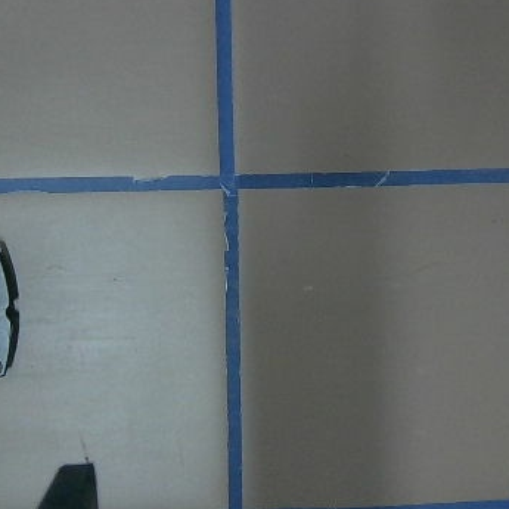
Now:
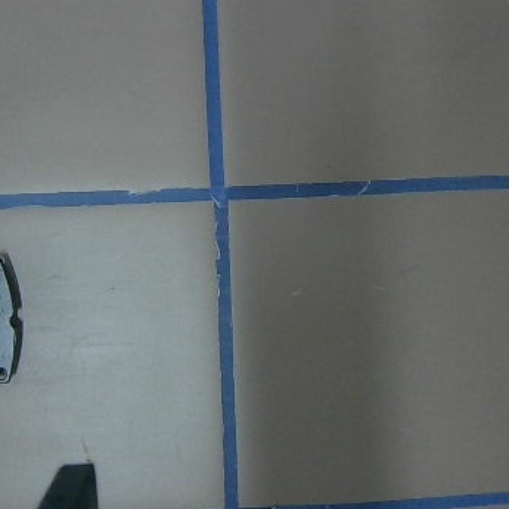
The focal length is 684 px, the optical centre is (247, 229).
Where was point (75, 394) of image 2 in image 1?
[74, 390]
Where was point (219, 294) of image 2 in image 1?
[226, 288]
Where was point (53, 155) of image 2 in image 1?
[54, 138]
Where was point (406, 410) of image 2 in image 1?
[420, 413]
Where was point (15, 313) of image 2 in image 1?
[11, 304]
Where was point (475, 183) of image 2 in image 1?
[500, 176]
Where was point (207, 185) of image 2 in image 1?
[216, 172]
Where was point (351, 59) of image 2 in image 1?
[373, 41]
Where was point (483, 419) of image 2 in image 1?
[500, 424]
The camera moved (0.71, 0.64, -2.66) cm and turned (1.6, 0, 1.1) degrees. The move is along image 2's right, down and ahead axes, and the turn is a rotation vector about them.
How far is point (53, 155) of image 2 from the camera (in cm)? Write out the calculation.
Match in image 1: (54, 138)
Lens distortion: small
Without the rotation = (54, 138) rotated by (-1.6, 0, -1.1) degrees = (53, 161)
Shift in y = 161 - 155 = 6 px, too small to triangulate
Estimated depth ≈ 47.6 cm
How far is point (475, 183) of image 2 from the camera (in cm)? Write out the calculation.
Match in image 1: (500, 176)
Lens distortion: small
Without the rotation = (500, 176) rotated by (-1.6, 0, -1.1) degrees = (499, 190)
Shift in x = 499 - 475 = 24 px
Pixels from centre = 499 - 247 = 252 px
Depth = (focal length × move right - pixels from centre × move ahead) / shift = (684 × 0.71 - 252 × (-2.66)) / 24 = (485.64 - (-670.32)) / 24 = 1155.96 / 24 = 48.2 cm
